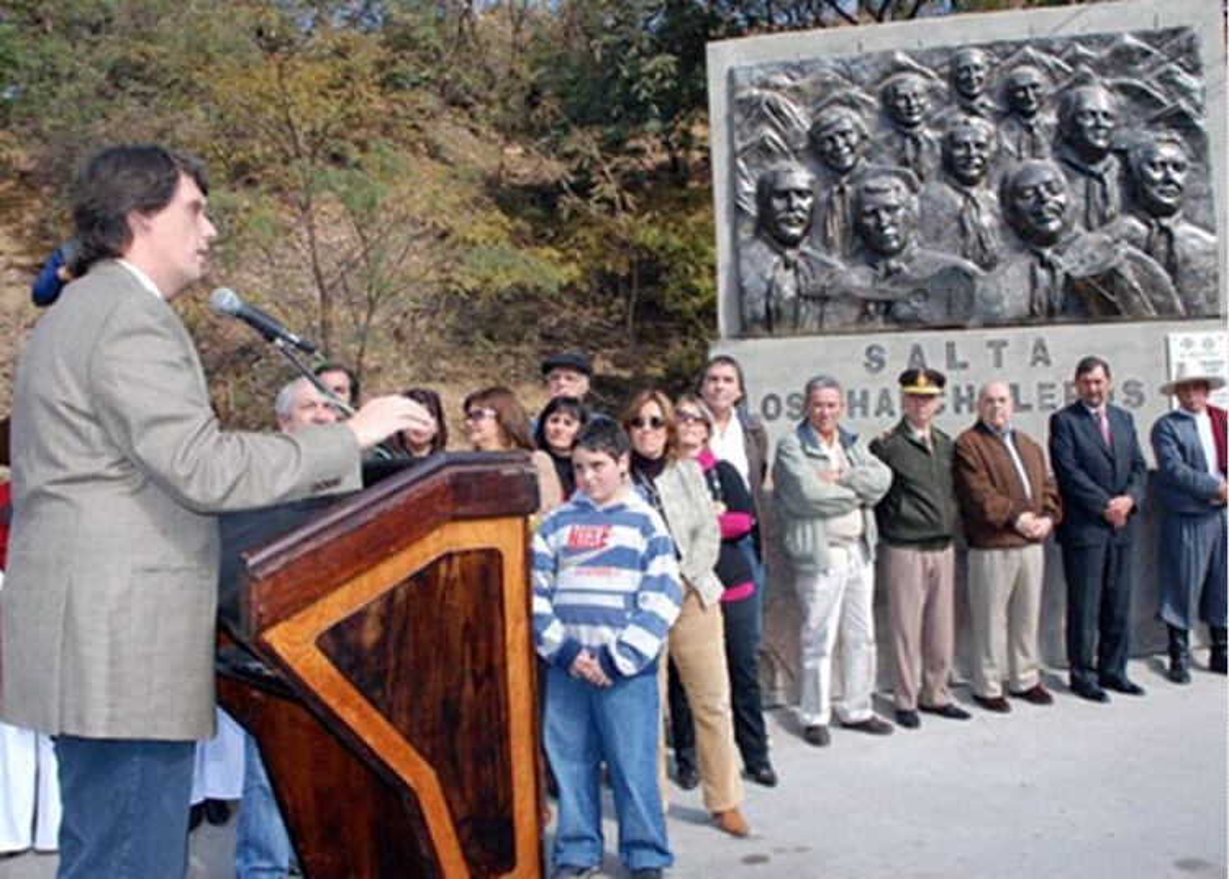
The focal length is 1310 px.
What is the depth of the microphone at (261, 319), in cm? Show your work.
Edges: (211, 293), (315, 352)
Actual span across the line of sight ≈ 21.9 cm
Span in the image = √((315 − 211)² + (352 − 293)²) = 120 px
Depth = focal length × actual span / span in the image = 1310 × 21.9 / 120 = 239.1 cm
